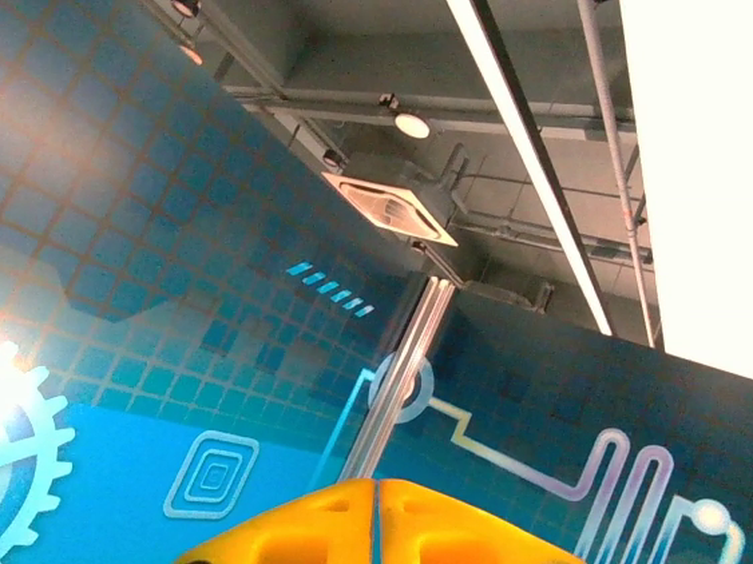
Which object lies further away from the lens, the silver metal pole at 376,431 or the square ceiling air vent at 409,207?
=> square ceiling air vent
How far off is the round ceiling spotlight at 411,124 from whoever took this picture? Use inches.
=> 131.4
